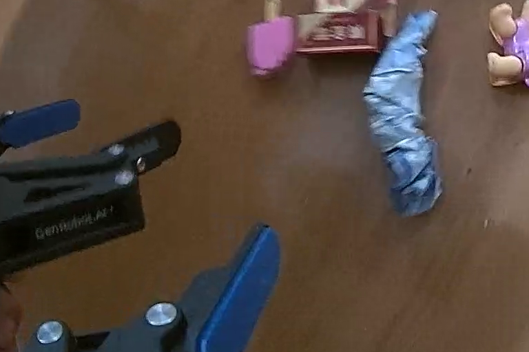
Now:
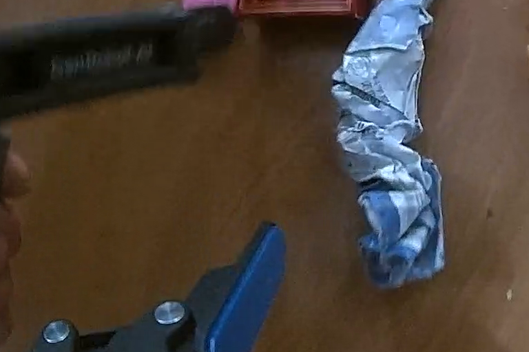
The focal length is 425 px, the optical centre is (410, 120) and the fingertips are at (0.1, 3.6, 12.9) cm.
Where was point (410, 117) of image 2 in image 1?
[416, 111]
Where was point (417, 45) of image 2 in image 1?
[417, 68]
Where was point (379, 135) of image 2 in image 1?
[397, 122]
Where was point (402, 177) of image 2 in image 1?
[412, 145]
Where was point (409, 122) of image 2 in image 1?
[415, 114]
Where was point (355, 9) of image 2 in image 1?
[376, 47]
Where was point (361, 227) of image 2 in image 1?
[388, 179]
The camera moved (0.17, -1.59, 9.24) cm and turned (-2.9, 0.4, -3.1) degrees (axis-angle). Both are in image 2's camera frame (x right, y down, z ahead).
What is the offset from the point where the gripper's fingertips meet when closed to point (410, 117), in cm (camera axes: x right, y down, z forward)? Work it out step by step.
Match in image 1: (416, 111)
Lens distortion: small
Corrected for the turn = (416, 111) rotated by (2.9, -0.4, 3.1) degrees = (414, 90)
Disparity in y = 90 - 117 = -27 px
Pixels from centre = 90 - 120 = -30 px
Depth = (focal length * move down - pixels from centre * move ahead) / disparity = (425 * (-1.59) - (-30) * 9.24) / (-27) = (-675.75 - (-277.2)) / (-27) = -398.55 / (-27) = 14.8 cm
Right of the camera = (x - centre x) * depth / focal length = (410 - 410) * 14.8 / 425 = 0.0 cm
Down from the camera = (y - centre y) * depth / focal length = (117 - 120) * 14.8 / 425 = -0.1 cm
From the fingertips = (right, down, depth) - fingertips = (0.0, -0.1, 14.8) - (0.1, 3.6, 12.9) = (-0.1, -3.7, 1.9) cm
If I closed now, would that point be between the fingertips? no
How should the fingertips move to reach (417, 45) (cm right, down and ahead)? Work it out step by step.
Match in image 1: (417, 68)
Lens distortion: small
Corrected for the turn = (417, 68) rotated by (2.9, -0.4, 3.1) degrees = (417, 46)
Disparity in y = 46 - 45 = 1 px, too small to triangulate
Depth: about 15.9 cm
Right of the camera = (x - centre x) * depth / focal length = (417 - 410) * 15.9 / 425 = 0.3 cm
Down from the camera = (y - centre y) * depth / focal length = (45 - 120) * 15.9 / 425 = -2.8 cm
From the fingertips = (right, down, depth) - fingertips = (0.3, -2.8, 15.9) - (0.1, 3.6, 12.9) = (0.2, -6.4, 3.0) cm
If I closed now, would that point be between the fingertips? no
